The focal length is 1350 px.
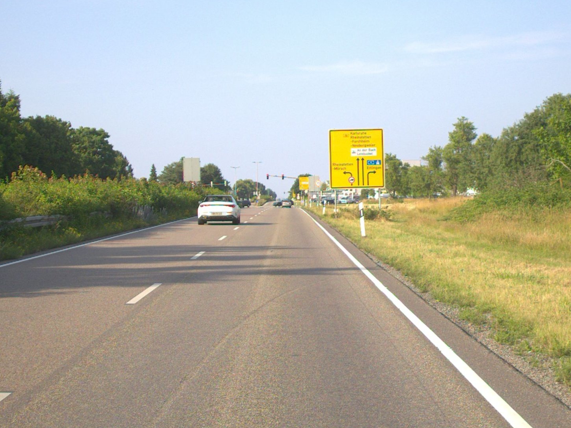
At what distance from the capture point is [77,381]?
35.2 ft

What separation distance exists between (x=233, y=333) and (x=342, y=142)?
5977 centimetres

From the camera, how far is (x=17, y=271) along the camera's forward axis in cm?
2493

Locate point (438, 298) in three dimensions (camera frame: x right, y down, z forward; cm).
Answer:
(223, 123, 1961)

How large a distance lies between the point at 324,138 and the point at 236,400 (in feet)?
212

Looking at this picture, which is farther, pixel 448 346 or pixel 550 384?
pixel 448 346

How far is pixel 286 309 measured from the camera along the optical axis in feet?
56.8

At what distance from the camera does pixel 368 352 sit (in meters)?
12.7

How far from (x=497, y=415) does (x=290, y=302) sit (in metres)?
9.31

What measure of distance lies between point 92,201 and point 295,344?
31331 mm

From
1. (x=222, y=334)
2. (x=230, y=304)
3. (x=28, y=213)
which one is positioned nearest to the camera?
(x=222, y=334)

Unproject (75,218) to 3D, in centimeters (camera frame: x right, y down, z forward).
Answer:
(-630, 13, 4060)

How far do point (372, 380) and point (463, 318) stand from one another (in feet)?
19.5

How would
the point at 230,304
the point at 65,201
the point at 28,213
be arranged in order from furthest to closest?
the point at 65,201, the point at 28,213, the point at 230,304

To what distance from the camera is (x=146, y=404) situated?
967cm

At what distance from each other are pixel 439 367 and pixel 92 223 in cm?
3350

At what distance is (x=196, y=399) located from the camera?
9.78 m

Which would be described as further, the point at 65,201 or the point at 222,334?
the point at 65,201

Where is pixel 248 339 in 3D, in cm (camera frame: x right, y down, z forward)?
(-37, 127, 1373)

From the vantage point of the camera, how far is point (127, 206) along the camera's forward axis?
53.9 metres

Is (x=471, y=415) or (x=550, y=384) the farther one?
(x=550, y=384)

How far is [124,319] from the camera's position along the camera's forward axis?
1576cm

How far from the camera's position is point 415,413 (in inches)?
364
